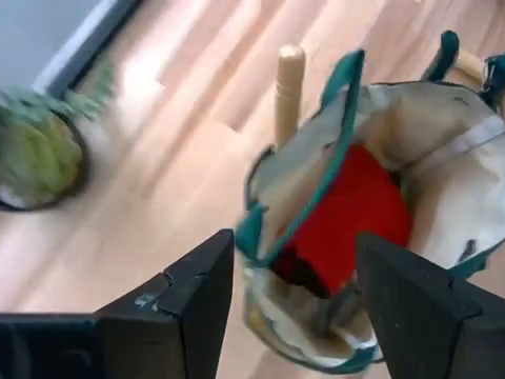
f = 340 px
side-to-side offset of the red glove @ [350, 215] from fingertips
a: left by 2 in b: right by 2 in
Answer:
b: right by 2 in
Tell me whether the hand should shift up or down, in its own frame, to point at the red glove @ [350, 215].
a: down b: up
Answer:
a: down
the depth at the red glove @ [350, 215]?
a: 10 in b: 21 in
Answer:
a: 10 in
